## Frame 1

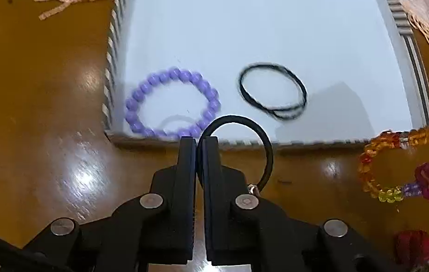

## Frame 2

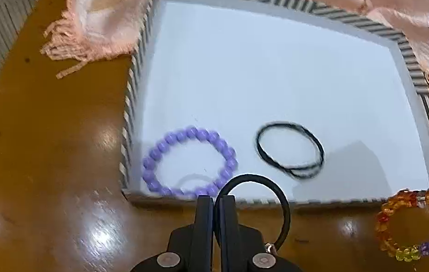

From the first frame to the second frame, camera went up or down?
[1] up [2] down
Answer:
[1] up
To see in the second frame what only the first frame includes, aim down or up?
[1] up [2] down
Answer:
[2] down
